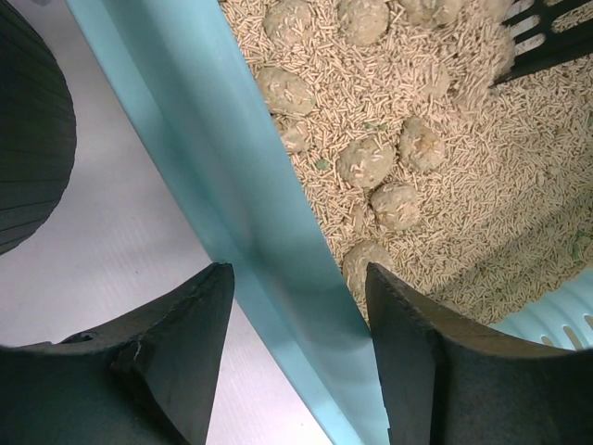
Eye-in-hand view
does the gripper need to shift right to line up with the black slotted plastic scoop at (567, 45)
yes
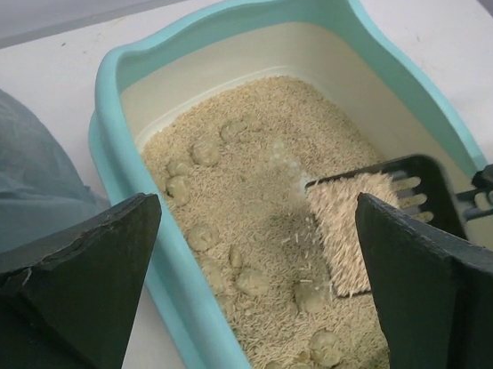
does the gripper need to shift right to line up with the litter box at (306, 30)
yes
